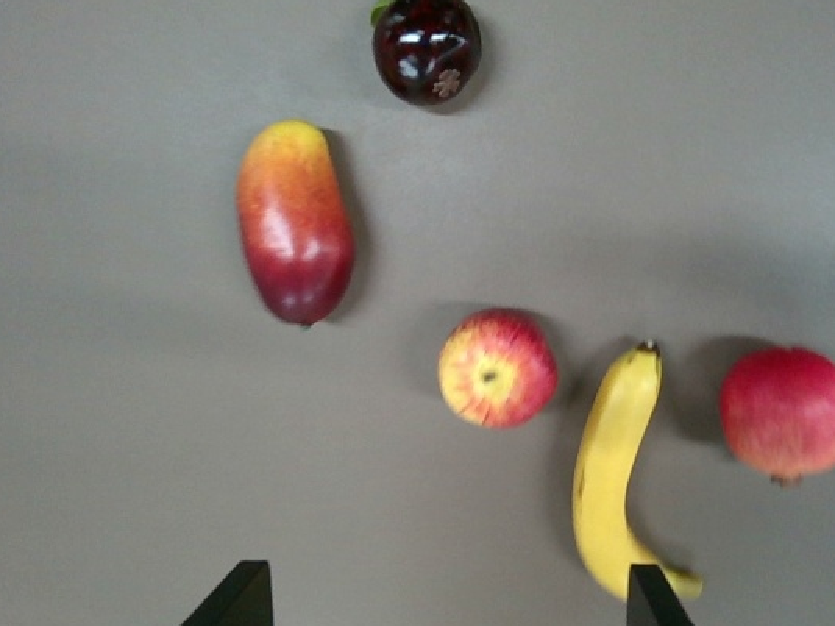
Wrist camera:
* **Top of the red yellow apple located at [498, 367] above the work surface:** 2.6 inches
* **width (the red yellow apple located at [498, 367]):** 2.7 inches
